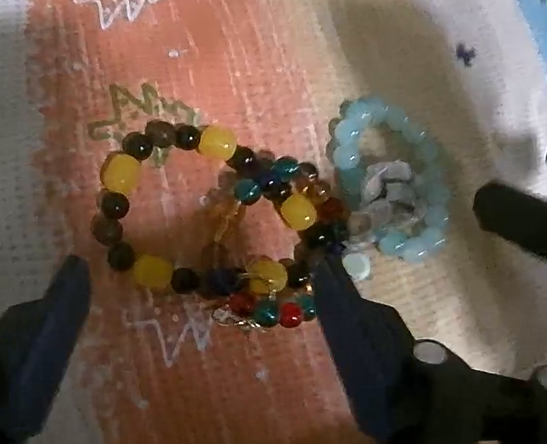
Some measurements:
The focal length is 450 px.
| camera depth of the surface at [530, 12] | 27 cm |
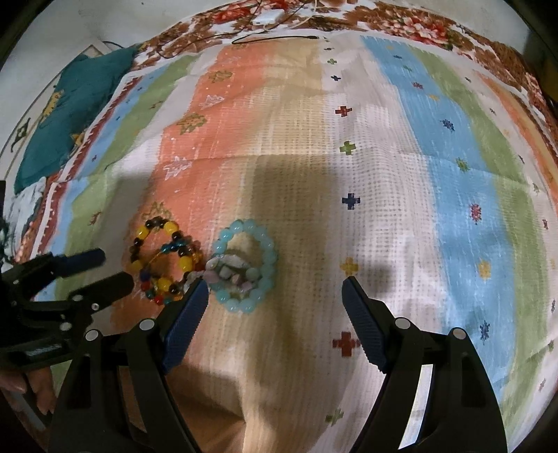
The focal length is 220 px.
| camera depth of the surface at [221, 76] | 29 cm |
